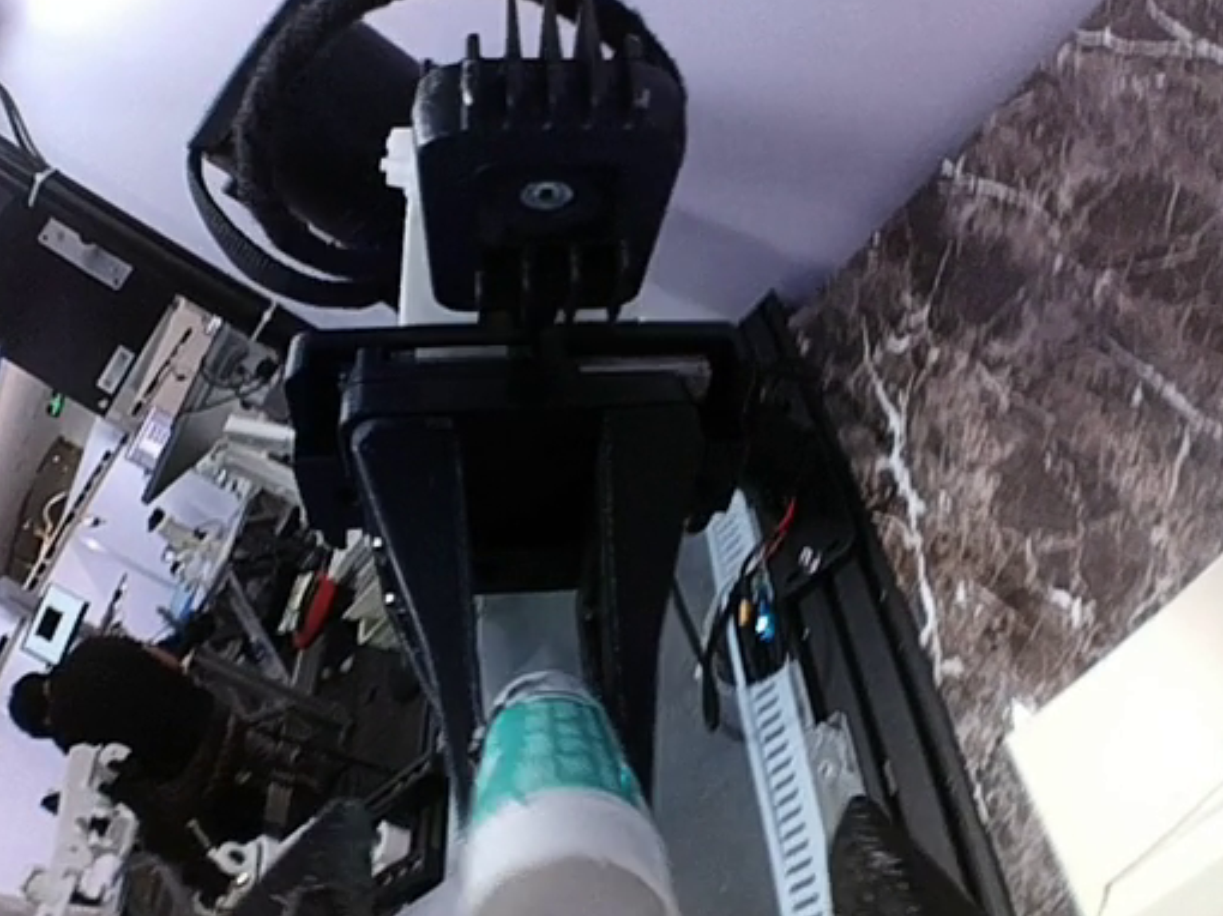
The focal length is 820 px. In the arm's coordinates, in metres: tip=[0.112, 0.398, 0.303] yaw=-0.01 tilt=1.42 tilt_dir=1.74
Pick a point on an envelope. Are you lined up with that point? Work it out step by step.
Envelope: at (1205, 780)
Going straight down, the gripper lands at: (601, 840)
Gap right in the image: about 0.031 m
Gap up in the image: about 0.063 m
Image right, in the arm's axes = (cos(yaw), sin(yaw)) = (cos(-0.01), sin(-0.01)) = (1.000, -0.010)
Image up, in the arm's axes = (-sin(yaw), cos(yaw)) = (0.010, 1.000)
Move = gap right * image right + gap up * image up = 0.031 * (1.000, -0.010) + 0.063 * (0.010, 1.000) = (0.032, 0.063) m
New position = tip + move = (0.112, 0.398) + (0.032, 0.063) = (0.144, 0.461) m
Length of the move = sqrt(0.032^2 + 0.063^2) = 0.071 m
Lined up (within 0.02 m)? 0.071 >= 0.02, so no
